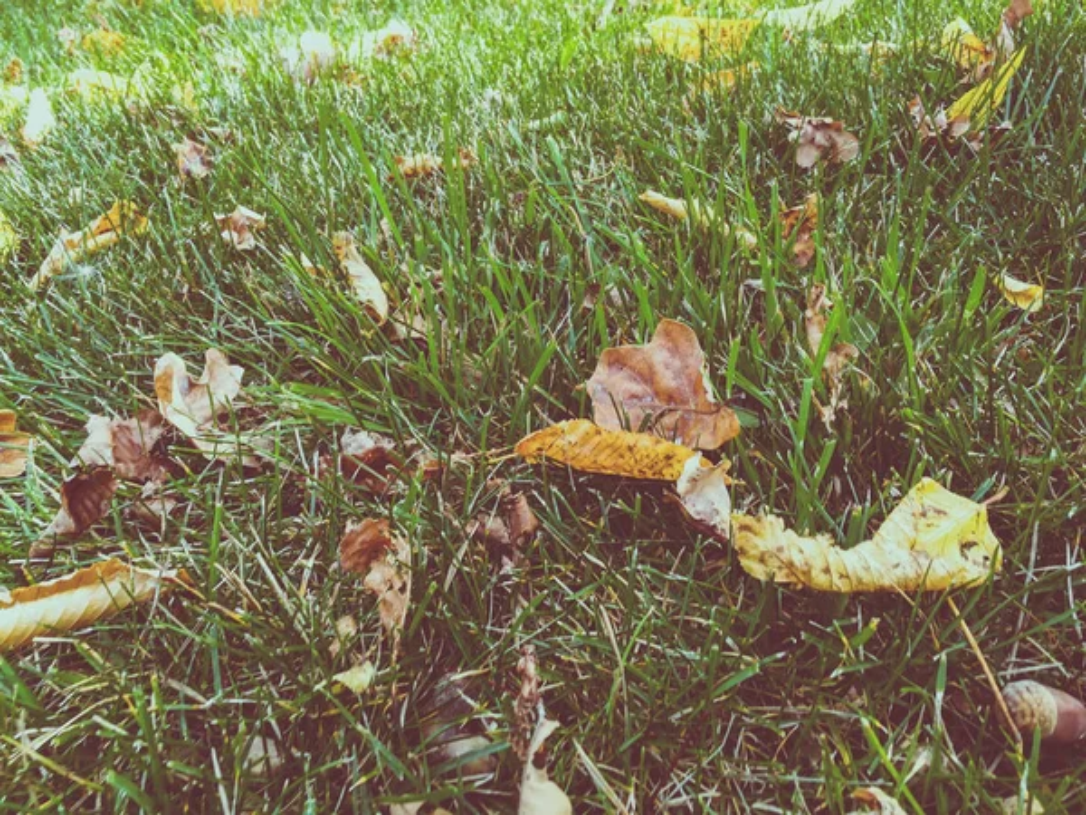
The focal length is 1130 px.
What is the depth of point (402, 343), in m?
0.480
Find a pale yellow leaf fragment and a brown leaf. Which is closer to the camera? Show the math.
Pale yellow leaf fragment: pixel (884, 558), depth ~ 36.3 cm
Brown leaf: pixel (661, 390), depth ~ 42.1 cm
Depths: 36.3 < 42.1
Closer to the camera: pale yellow leaf fragment
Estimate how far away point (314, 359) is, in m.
0.473
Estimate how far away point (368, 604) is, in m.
0.381
